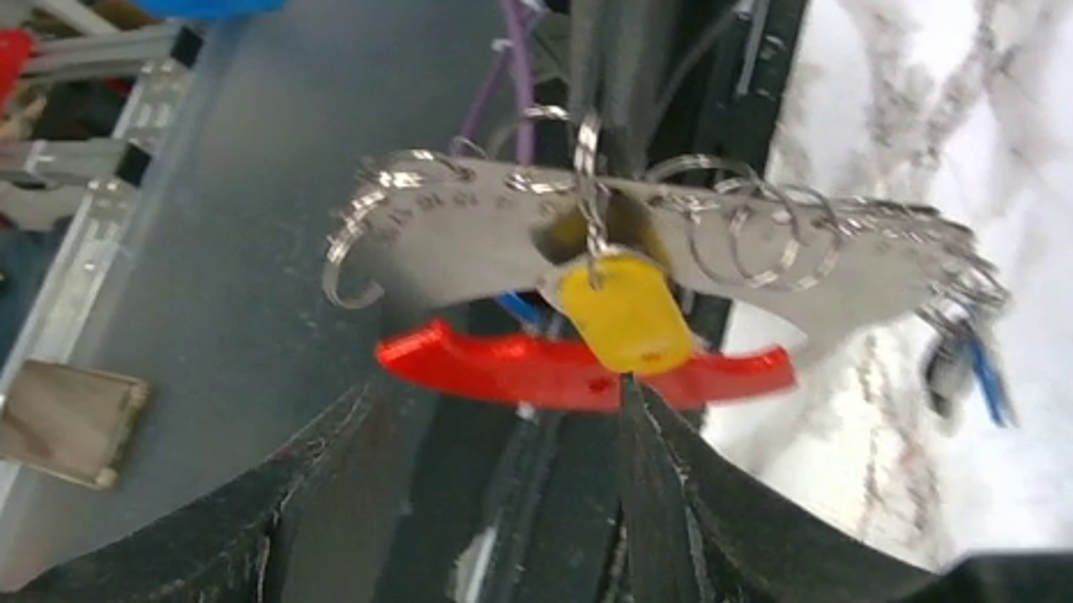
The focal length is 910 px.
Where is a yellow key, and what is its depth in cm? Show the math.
Pixel: (618, 302)
Edge pixels: (582, 335), (672, 294)
Size in pixels = sqrt((672 - 582)**2 + (335 - 294)**2) = 99 px
True size ~ 2.2 cm
Distance = focal length * true size / size in pixels = 910 * 2.2 / 99 = 20.2 cm
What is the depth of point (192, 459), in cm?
59.1
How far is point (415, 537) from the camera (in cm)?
47.4
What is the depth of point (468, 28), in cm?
61.3
